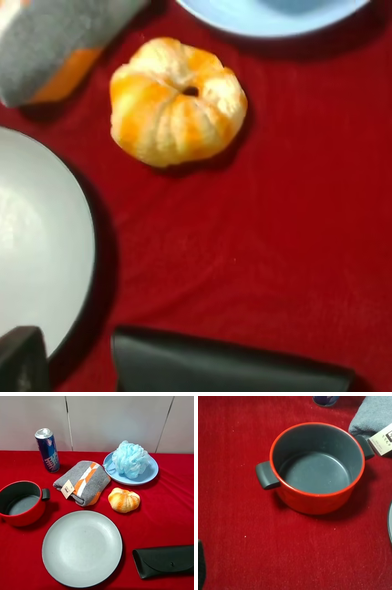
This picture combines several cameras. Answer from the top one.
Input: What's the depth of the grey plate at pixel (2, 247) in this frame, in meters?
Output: Approx. 0.46 meters.
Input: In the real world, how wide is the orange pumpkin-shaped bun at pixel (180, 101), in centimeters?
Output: Approx. 10 centimeters.
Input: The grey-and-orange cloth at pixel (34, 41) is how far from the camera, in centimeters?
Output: Approx. 44 centimeters.
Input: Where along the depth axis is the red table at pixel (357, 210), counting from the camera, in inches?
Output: Approx. 17 inches.
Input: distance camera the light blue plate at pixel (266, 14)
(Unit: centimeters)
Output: Approx. 47 centimeters.
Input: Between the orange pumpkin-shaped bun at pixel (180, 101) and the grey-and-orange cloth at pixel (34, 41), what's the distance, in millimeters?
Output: Approx. 129 millimeters.
